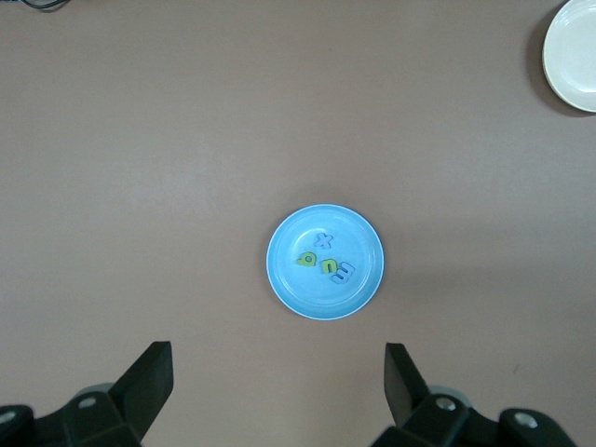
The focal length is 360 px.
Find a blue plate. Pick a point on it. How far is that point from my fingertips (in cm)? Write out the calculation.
Where the fingertips would meet: at (278, 363), depth ≈ 16.4 cm
Blue plate: at (326, 261), depth ≈ 63.3 cm
Ahead = object depth - fingertip depth = 63.3 - 16.4 = 46.9 cm
Right of the fingertips ≈ 5.5 cm
Down from the fingertips ≈ -0.3 cm
Straight-line distance = sqrt(ahead^2 + right^2 + down^2) = sqrt(46.9^2 + 5.5^2 + (-0.3)^2) = 47.2 cm
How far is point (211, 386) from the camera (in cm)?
65.9
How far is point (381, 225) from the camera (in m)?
0.635
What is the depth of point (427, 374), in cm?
65.0
